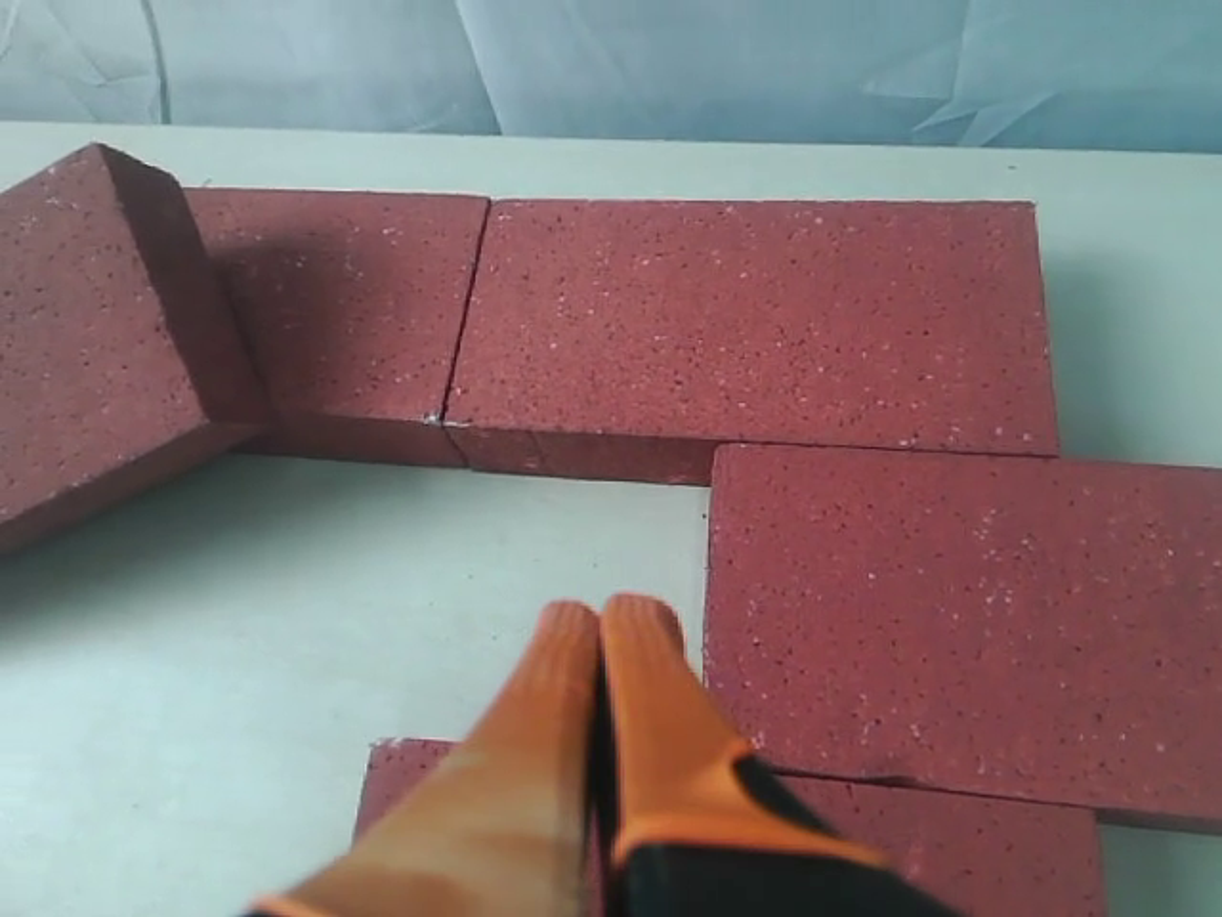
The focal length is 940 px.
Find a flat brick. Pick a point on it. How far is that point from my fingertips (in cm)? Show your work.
Where the fingertips would meet: at (604, 670), depth ≈ 12.0 cm
Flat brick: at (955, 619), depth ≈ 32.1 cm
Ahead = object depth - fingertip depth = 32.1 - 12.0 = 20.1 cm
Right of the fingertips ≈ 11.8 cm
Down from the fingertips ≈ 3.6 cm
Distance = sqrt(ahead^2 + right^2 + down^2) = sqrt(20.1^2 + 11.8^2 + 3.6^2) = 23.6 cm
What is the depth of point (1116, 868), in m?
0.33
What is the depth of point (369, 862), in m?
0.06
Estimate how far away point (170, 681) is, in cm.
40.2
